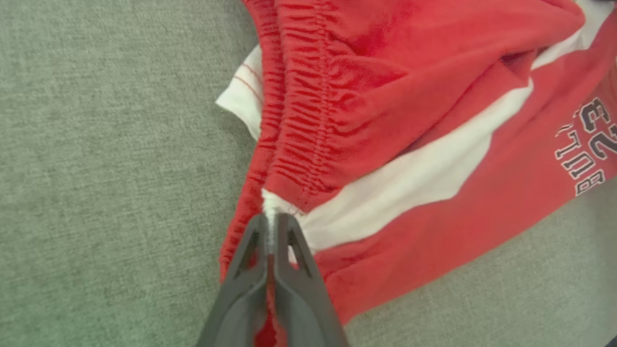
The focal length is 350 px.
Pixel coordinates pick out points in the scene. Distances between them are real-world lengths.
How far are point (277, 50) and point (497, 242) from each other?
13.6 cm

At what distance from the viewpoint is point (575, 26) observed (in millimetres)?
195

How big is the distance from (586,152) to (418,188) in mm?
142

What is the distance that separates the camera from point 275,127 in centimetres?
12.5

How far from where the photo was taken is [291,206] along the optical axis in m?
0.115

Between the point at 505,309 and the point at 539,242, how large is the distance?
48mm

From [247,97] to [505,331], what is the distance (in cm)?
16.0

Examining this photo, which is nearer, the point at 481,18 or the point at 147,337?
the point at 147,337

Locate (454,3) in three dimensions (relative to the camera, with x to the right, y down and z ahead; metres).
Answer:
(0.065, -0.076, 0.171)

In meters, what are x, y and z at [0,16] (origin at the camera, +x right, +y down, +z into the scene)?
(-0.101, -0.053, 0.106)

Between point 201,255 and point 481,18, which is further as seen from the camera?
point 481,18

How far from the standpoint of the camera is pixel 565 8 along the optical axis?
0.197m

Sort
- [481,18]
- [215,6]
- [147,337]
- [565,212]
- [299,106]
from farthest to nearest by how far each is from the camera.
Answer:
[565,212] → [481,18] → [215,6] → [299,106] → [147,337]

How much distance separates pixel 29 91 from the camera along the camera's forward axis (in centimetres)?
10.1

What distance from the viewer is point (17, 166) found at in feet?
0.303

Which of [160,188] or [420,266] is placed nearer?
[160,188]

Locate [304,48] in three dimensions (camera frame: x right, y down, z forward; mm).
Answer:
(-2, -45, 132)

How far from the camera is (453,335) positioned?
15.0cm

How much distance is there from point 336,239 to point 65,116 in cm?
9.9

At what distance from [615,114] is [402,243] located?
0.628ft

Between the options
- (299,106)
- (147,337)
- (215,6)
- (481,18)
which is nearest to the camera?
(147,337)

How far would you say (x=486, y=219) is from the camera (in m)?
0.174

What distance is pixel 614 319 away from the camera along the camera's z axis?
21.3 centimetres
